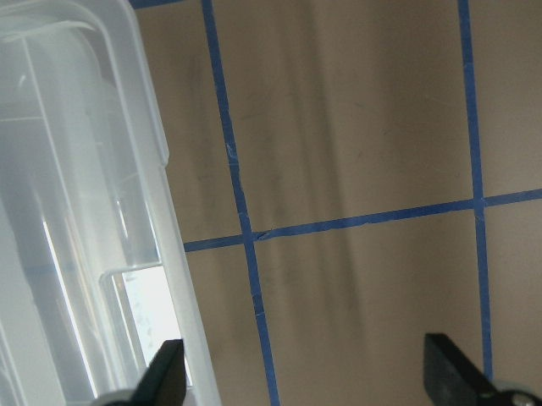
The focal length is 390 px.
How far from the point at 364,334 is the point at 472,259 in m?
0.138

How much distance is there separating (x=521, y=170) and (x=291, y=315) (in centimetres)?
27.8

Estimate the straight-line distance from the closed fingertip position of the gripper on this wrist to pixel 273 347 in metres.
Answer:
0.286

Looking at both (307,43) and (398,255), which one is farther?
(398,255)

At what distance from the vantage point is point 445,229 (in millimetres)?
406

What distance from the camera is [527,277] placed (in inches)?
16.36

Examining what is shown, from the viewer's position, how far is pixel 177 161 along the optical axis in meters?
0.391

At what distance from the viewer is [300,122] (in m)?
0.385

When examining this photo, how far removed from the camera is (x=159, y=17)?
1.202ft

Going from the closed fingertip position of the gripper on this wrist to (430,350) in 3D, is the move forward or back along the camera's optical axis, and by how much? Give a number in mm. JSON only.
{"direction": "back", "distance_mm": 21}

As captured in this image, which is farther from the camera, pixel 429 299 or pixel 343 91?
pixel 429 299

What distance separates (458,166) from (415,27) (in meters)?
0.141

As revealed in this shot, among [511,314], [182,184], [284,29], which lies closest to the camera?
[284,29]

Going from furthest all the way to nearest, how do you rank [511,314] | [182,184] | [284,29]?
1. [511,314]
2. [182,184]
3. [284,29]

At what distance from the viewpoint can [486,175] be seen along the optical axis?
0.396 metres

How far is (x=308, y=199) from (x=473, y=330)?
23.2 centimetres

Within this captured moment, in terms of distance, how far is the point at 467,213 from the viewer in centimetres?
40.3

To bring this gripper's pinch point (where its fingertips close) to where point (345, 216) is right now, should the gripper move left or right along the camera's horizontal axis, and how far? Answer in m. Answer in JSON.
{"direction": "right", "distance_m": 0.062}

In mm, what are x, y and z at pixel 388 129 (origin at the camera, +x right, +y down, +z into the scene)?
(114, -72, 387)

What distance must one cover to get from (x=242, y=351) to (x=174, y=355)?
31.8 centimetres

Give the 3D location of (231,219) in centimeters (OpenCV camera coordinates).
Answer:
(-4.2, 1.7, 40.2)

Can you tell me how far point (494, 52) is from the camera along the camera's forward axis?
0.375 metres

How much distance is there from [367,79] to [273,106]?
0.310ft

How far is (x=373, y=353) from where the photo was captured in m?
0.430

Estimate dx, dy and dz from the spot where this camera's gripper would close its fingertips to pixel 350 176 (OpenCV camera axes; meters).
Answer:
(0.066, -0.084, 0.235)

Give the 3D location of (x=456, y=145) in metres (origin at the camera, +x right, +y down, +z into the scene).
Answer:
(0.183, -0.058, 0.390)
